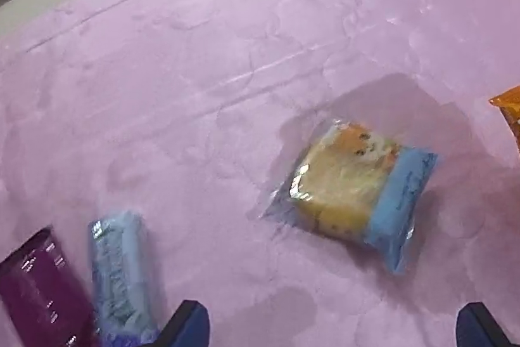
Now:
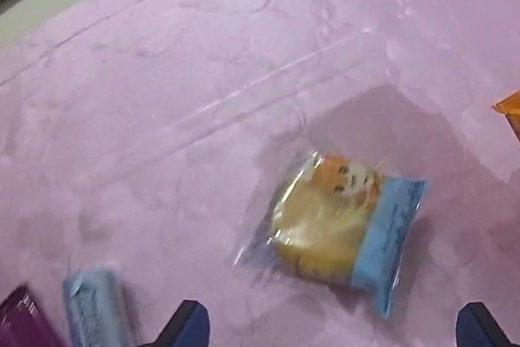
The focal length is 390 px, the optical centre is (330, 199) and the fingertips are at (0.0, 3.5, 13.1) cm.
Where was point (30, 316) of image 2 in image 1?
[49, 259]
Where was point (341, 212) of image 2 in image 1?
[360, 174]
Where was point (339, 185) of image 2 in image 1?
[360, 149]
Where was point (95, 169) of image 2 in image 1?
[127, 126]
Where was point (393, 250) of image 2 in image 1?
[405, 210]
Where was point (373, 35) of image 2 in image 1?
[396, 25]
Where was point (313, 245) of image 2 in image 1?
[333, 202]
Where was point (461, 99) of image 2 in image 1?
[475, 89]
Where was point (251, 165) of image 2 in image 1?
[277, 131]
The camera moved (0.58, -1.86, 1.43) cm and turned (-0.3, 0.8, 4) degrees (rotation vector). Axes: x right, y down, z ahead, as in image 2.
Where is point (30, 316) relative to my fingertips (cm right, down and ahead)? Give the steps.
In image 1: (49, 259)
Lens distortion: too large to triangulate
Estimated depth ~ 14.4 cm
Right of the camera ~ -14.9 cm
Down from the camera ~ 5.8 cm
From the fingertips = (right, down, depth) - fingertips = (-14.9, 5.8, 14.4) - (0.0, 3.5, 13.1) = (-14.9, 2.3, 1.3) cm
Between the fingers? no
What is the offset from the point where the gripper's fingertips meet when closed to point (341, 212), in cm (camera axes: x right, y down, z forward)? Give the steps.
In image 1: (360, 174)
Lens distortion: small
Corrected for the turn = (360, 174) rotated by (0.3, -0.8, -4) degrees = (353, 170)
Shift in y = 170 - 212 = -42 px
Pixels from centre = 170 - 199 = -29 px
Depth = (focal length * move down - pixels from centre * move ahead) / shift = (390 * (-1.86) - (-29) * 1.43) / (-42) = (-725.4 - (-41.47)) / (-42) = -683.93 / (-42) = 16.3 cm
Right of the camera = (x - centre x) * depth / focal length = (341 - 330) * 16.3 / 390 = 0.5 cm
Down from the camera = (y - centre y) * depth / focal length = (212 - 199) * 16.3 / 390 = 0.5 cm
From the fingertips = (right, down, depth) - fingertips = (0.5, 0.5, 16.3) - (0.0, 3.5, 13.1) = (0.5, -3.0, 3.2) cm
Between the fingers? no
